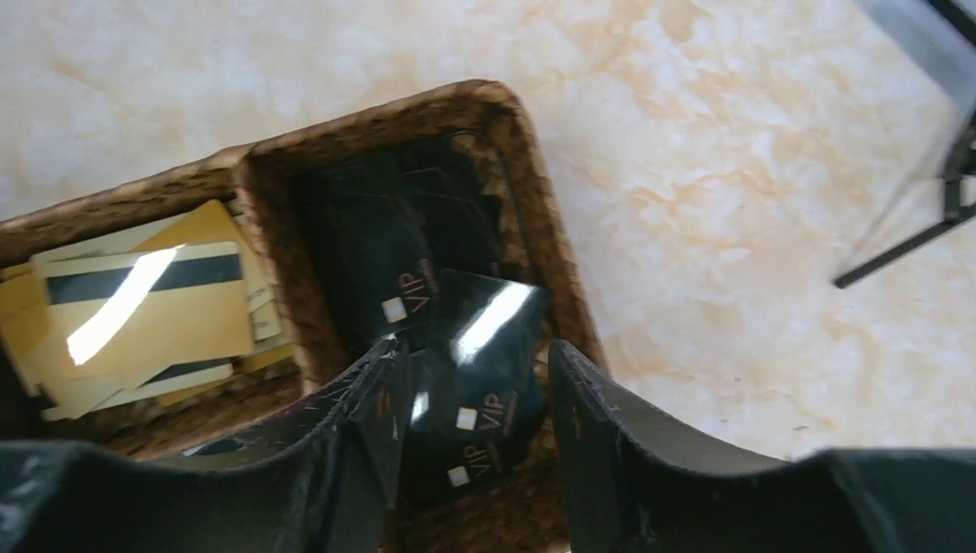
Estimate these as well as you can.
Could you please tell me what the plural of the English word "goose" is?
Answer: The plural of "goose" is "geese".
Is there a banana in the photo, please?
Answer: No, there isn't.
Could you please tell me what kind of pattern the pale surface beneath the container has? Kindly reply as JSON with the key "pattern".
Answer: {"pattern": "marbled"}
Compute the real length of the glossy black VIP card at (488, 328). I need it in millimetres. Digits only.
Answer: 81
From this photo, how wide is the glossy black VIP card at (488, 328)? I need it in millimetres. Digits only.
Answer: 54
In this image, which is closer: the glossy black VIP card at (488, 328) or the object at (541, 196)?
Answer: object at (541, 196)
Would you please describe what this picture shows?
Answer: A gripper is positioned over a brown, divided container holding black and gold-coloured cards, resting on a pale surface.
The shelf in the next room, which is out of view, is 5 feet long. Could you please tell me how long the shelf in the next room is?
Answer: The shelf in the next room is 5 feet long.
